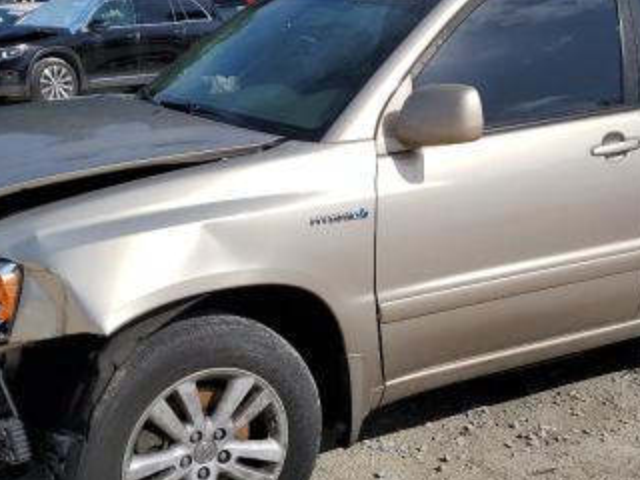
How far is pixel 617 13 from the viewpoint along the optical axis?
168 inches

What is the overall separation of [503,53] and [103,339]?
1.72 metres

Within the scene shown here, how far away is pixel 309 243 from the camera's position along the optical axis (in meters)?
3.56

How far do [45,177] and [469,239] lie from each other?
1390mm

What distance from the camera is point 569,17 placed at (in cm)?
419

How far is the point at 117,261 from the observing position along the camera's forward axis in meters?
3.27

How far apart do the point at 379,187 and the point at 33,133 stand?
1.29 meters

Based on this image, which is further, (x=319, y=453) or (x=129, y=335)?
(x=319, y=453)

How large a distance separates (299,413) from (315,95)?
1097mm

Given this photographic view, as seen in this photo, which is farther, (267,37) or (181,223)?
(267,37)

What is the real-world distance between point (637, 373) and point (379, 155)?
6.91ft

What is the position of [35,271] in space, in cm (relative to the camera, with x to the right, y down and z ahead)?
(-78, 9, 322)

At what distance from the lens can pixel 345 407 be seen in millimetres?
3822

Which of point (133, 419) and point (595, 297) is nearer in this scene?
point (133, 419)

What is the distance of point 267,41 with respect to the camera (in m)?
4.51

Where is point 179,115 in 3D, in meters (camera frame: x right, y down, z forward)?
(-0.52, -0.46, 4.30)

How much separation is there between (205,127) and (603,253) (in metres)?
1.52

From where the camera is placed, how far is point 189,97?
4485 millimetres

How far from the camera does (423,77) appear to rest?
3.84 m

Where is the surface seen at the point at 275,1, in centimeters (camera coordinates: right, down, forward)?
(-19, -100, 485)

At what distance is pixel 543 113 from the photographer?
4060mm
